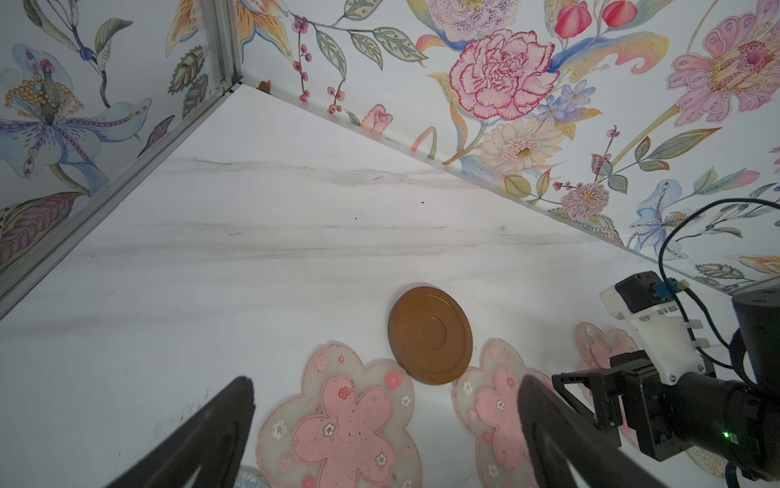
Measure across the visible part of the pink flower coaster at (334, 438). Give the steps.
True span ≈ 14.1 cm
Edges: (268, 416), (411, 416)
Span in pixels = 411 − 268 = 143 px
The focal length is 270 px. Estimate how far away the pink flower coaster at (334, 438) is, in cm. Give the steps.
Depth = focal length × true span / span in pixels = 270 × 14.1 / 143 = 26.6 cm
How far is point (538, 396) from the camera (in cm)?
8.4
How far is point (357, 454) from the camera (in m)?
0.257
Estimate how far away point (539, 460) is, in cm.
8.4
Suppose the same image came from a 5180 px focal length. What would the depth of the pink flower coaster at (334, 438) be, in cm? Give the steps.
Depth = focal length × true span / span in pixels = 5180 × 14.1 / 143 = 510.8 cm
